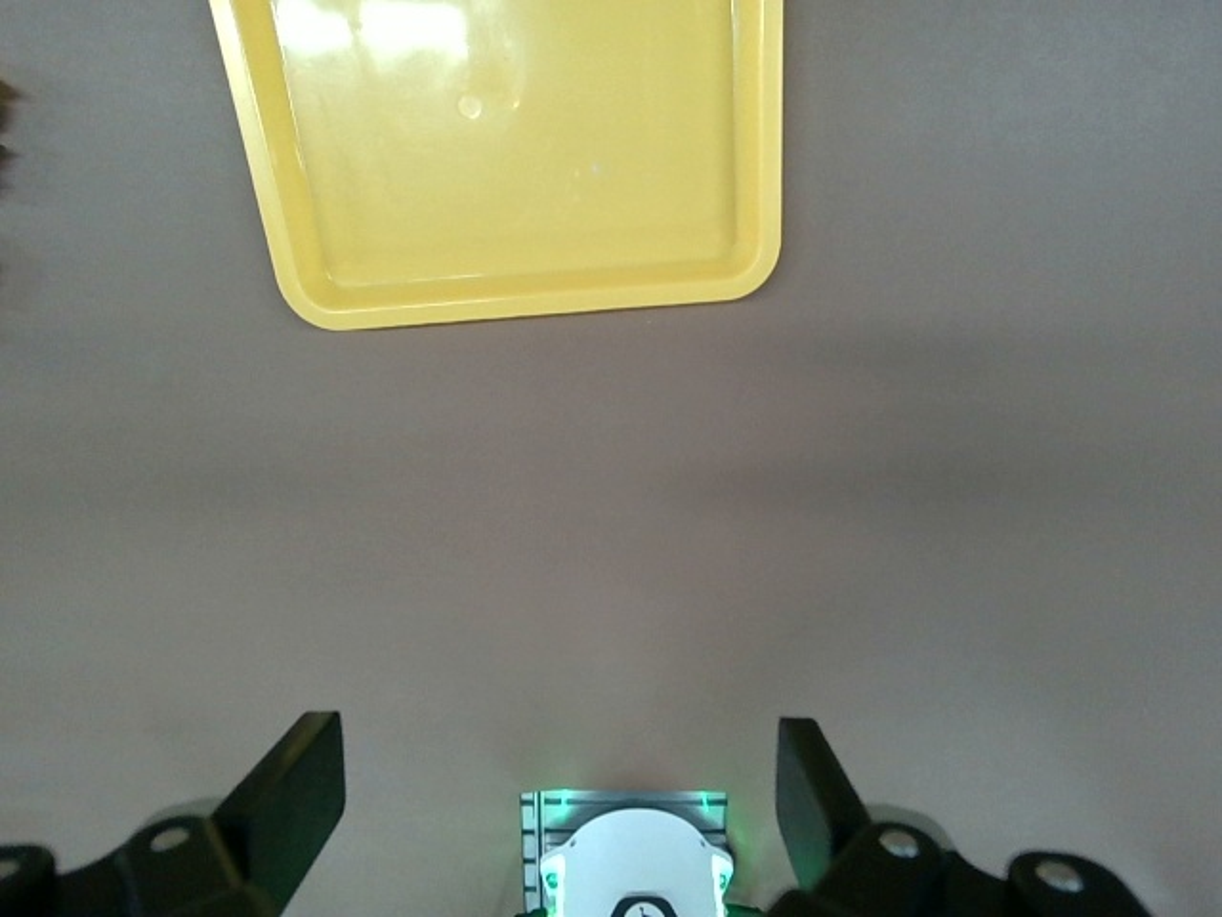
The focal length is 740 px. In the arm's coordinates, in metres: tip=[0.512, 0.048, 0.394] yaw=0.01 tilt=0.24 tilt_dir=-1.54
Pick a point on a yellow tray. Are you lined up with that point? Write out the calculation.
Yellow tray: at (464, 161)
Going straight down, the gripper lands at: (591, 350)
Error right in the image ≈ -0.082 m
Error up in the image ≈ 0.128 m
Image right, in the arm's axes = (cos(yaw), sin(yaw)) = (cos(0.01), sin(0.01)) = (1.000, 0.010)
Image up, in the arm's axes = (-sin(yaw), cos(yaw)) = (-0.010, 1.000)
Move = error right × image right + error up × image up = -0.082 × (1.000, 0.010) + 0.128 × (-0.010, 1.000) = (-0.083, 0.127) m
New position = tip + move = (0.512, 0.048) + (-0.083, 0.127) = (0.429, 0.175) m
Distance to move = √((-0.083)² + 0.127²) = 0.152 m
Lined up (within 0.02 m)? 0.152 ≥ 0.02, so no
